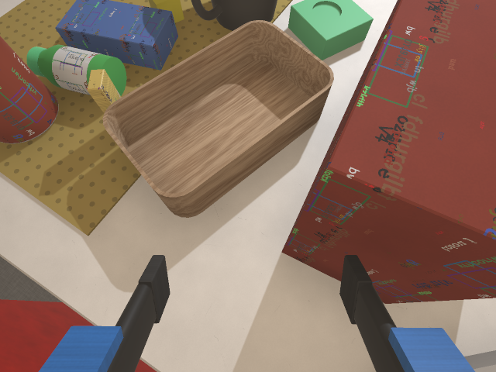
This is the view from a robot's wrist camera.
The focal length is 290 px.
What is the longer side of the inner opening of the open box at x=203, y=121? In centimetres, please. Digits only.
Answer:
19.1
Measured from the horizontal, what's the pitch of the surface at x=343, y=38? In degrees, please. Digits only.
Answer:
90
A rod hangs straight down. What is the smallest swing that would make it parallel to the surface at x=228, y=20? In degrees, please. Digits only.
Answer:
8
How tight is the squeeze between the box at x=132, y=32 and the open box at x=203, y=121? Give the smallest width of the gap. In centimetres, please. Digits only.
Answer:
5.7
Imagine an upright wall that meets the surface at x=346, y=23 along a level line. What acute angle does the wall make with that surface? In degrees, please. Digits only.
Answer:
90
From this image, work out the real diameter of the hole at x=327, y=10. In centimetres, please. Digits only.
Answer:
3.5
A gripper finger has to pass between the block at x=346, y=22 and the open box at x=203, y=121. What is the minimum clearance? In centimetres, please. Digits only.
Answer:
5.0
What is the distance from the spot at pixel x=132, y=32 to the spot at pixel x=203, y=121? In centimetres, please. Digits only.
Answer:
12.9
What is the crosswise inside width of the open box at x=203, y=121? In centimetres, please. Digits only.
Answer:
10.9
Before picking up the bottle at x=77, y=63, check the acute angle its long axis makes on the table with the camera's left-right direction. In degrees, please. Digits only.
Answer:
17
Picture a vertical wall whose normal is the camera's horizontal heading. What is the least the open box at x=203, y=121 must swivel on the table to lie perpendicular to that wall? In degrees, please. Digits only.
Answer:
50
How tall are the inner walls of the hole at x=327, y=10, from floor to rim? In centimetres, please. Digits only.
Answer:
0.4
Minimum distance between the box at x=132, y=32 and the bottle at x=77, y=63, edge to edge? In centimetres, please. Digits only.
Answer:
1.9
